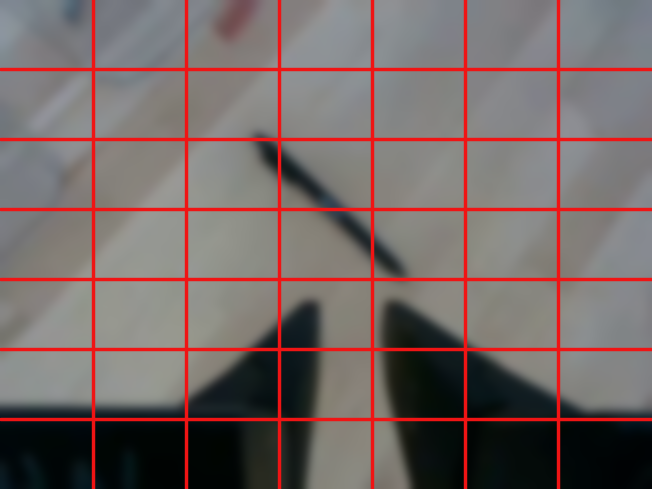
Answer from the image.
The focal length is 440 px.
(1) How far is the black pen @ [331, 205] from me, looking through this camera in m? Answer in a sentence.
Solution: I'd say 0.313 metres.
